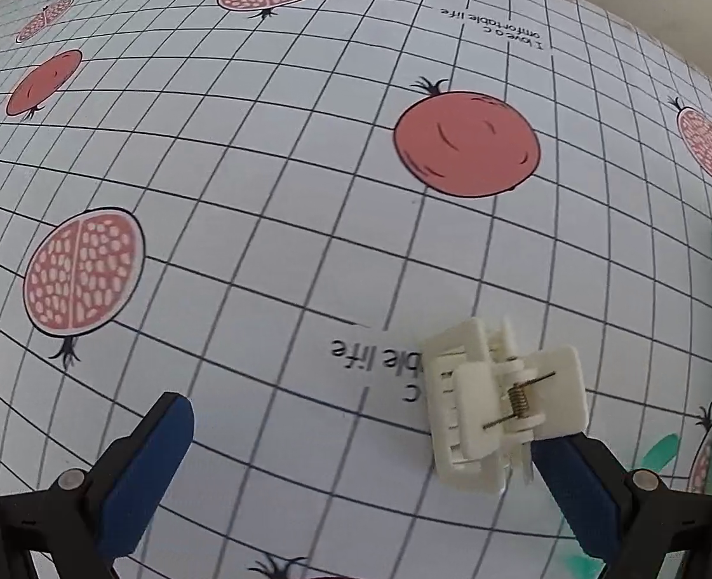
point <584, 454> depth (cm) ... 7.3
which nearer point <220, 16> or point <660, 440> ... point <660, 440>
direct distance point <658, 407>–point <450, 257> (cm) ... 11.3
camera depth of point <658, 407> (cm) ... 12.3
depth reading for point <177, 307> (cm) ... 13.3
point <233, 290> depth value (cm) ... 13.6
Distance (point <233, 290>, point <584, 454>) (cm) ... 12.1
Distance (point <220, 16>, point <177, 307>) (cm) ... 18.7
